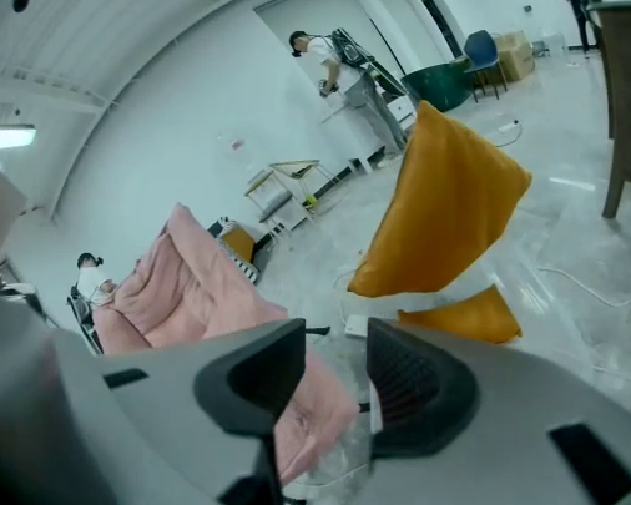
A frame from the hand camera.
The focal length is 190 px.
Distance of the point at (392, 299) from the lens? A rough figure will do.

32 inches

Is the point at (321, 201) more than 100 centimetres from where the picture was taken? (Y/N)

Y

